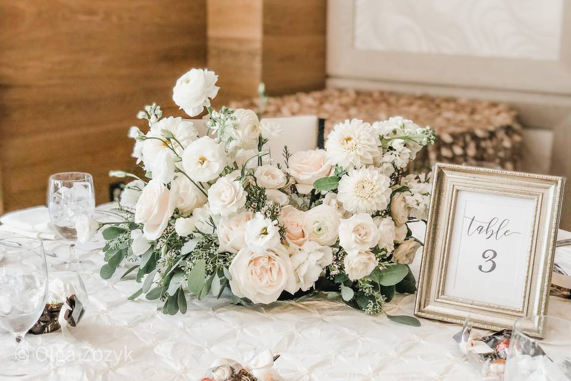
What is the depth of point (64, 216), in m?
1.299
